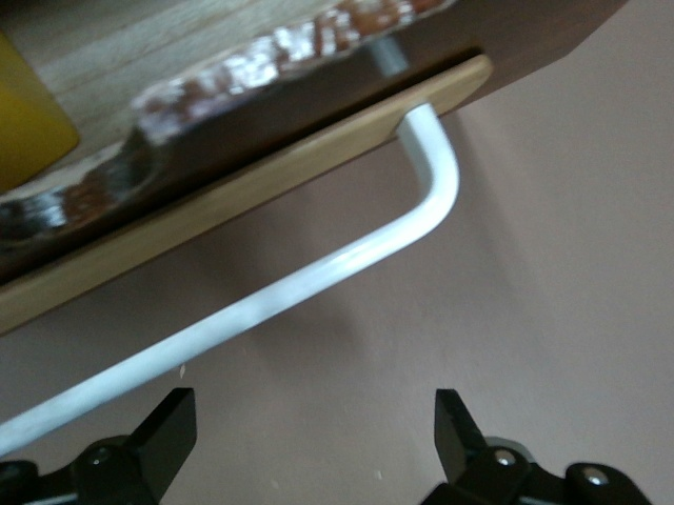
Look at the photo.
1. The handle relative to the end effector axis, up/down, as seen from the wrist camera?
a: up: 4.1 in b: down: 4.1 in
a
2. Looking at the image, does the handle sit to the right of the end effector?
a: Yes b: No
a
